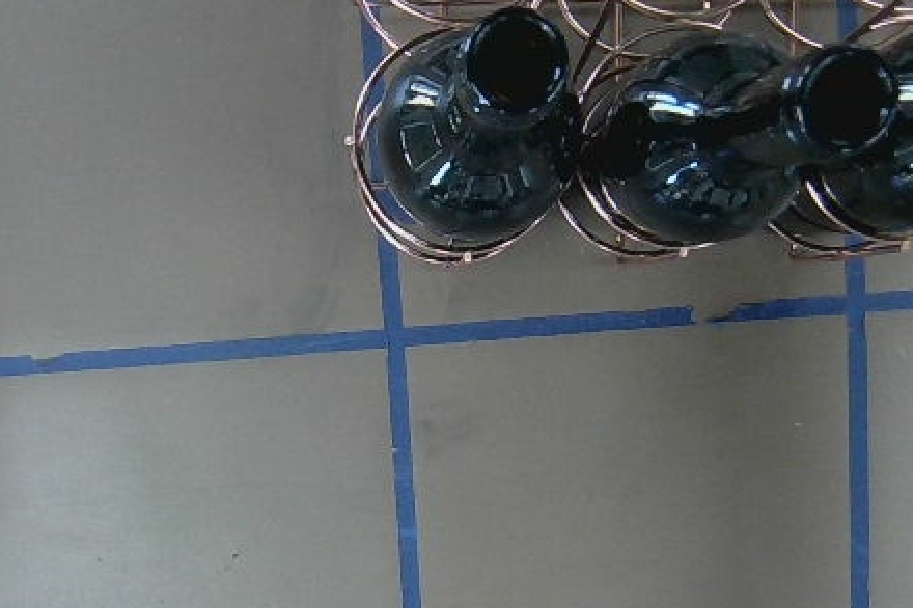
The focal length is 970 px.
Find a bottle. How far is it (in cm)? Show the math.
Pixel: (478, 127)
Opposite edges: (382, 164), (575, 99)
Apparent span = √((575 - 382)² + (164 - 99)²) = 204 px
Physical span ≈ 7.1 cm
Distance = focal length · physical span / apparent span = 970 · 7.1 / 204 = 33.8 cm
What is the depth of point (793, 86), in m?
0.259
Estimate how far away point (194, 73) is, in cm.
48.6
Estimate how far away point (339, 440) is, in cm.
50.6
